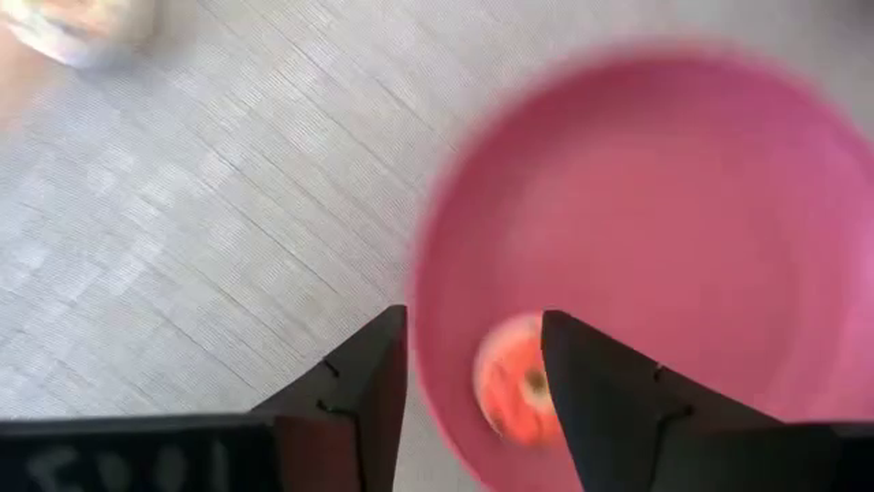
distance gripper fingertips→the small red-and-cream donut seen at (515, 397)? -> about 7.9 centimeters
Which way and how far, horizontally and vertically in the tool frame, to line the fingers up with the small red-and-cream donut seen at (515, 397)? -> 1.9 centimeters to the right / 5.9 centimeters down
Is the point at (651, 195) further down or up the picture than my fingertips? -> up
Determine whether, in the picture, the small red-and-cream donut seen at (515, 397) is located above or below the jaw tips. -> below
